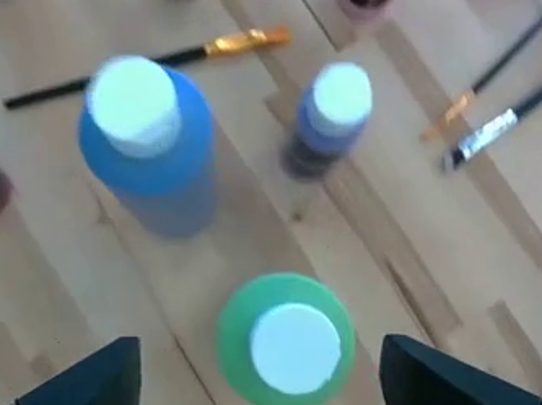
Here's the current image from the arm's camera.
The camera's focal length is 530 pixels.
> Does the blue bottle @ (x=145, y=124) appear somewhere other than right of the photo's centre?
yes
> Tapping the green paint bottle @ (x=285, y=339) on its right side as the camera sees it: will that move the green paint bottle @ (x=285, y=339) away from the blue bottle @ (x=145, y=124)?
no
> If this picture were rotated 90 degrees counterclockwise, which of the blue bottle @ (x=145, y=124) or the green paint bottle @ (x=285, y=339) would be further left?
the blue bottle
